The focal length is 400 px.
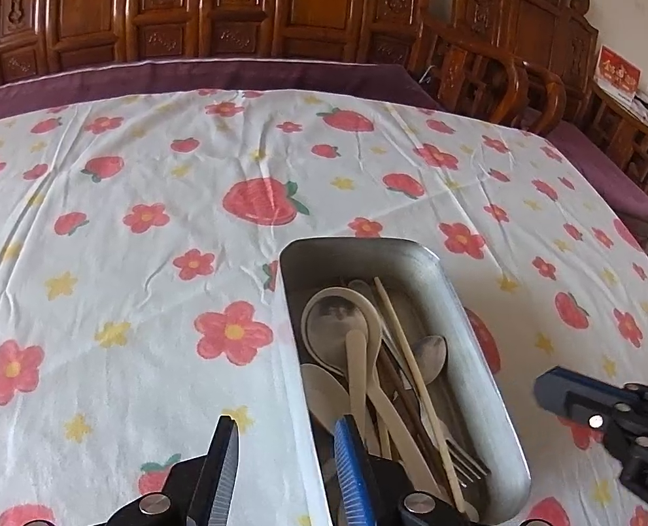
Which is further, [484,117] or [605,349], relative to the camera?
[484,117]

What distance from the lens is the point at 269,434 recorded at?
23.2 centimetres

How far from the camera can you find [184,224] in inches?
13.91

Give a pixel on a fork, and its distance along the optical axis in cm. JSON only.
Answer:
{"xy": [469, 462], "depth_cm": 22.8}

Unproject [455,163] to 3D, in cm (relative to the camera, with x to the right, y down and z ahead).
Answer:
(18.7, -14.6, 54.4)

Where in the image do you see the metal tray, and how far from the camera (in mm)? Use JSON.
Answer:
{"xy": [474, 395], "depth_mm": 245}

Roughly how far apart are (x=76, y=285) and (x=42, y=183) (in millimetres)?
183

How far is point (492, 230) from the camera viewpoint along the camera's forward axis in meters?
0.440

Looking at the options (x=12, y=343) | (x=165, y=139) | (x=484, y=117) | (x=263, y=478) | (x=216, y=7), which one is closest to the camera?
(x=263, y=478)

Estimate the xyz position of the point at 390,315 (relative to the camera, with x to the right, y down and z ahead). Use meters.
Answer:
(0.051, 0.039, 0.301)

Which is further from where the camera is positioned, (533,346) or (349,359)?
(533,346)

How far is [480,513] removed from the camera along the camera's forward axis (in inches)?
8.30

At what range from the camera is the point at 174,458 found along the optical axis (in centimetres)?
20.8

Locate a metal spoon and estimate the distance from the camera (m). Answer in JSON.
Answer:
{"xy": [433, 351], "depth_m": 0.276}

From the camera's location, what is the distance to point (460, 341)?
0.863ft

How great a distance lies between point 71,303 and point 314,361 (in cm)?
19.5

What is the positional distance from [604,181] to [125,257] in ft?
3.936

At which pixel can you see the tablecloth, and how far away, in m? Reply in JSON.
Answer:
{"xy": [80, 276], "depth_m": 0.291}

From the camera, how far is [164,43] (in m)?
1.024

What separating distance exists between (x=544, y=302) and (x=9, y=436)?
0.482m

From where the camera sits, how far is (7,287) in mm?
268
